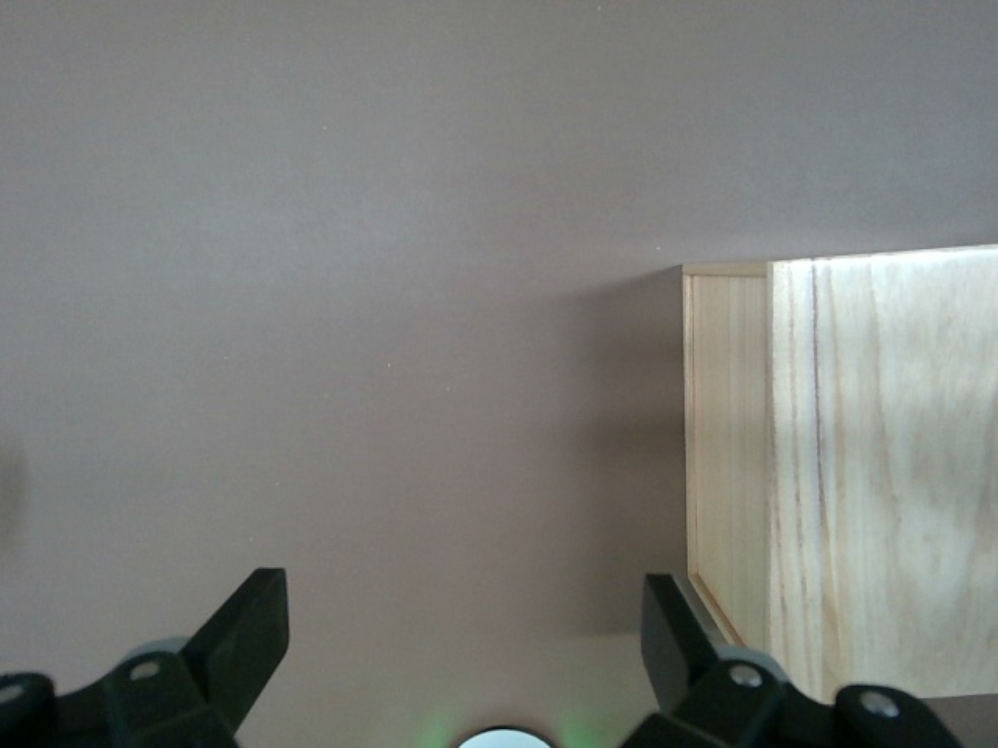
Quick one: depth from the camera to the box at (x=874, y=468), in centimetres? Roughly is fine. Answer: 43 cm
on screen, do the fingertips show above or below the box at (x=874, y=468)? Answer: Below
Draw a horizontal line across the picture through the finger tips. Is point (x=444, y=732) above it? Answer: No
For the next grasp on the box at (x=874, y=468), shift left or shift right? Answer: Right
